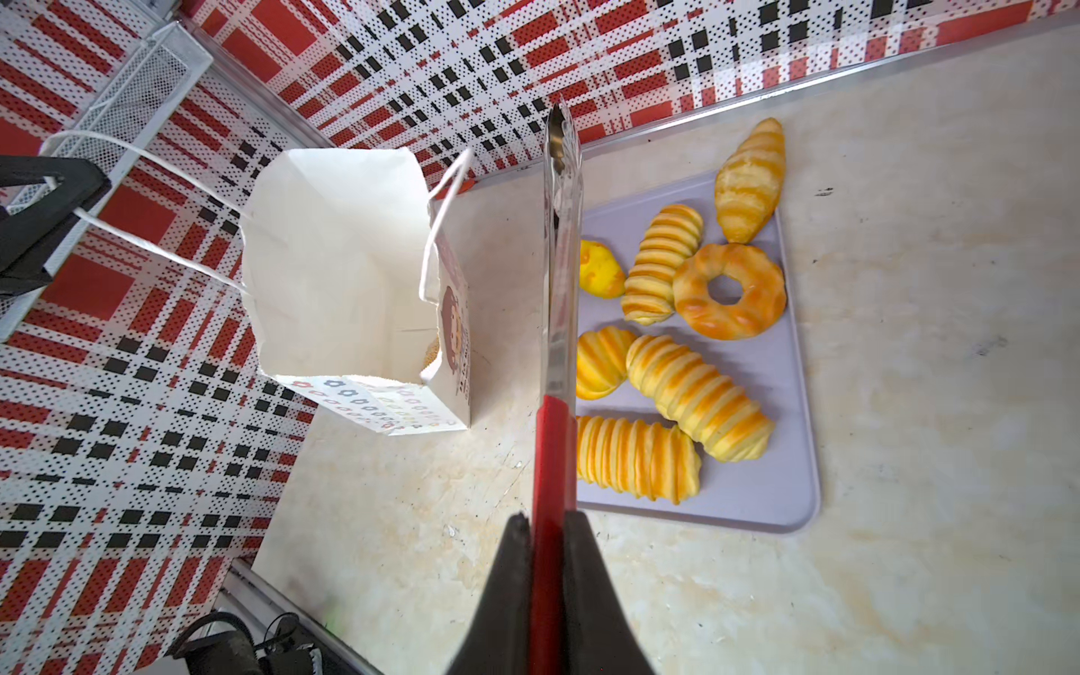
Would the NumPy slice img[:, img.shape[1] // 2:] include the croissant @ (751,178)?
yes

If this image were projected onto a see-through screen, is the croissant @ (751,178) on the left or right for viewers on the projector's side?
right

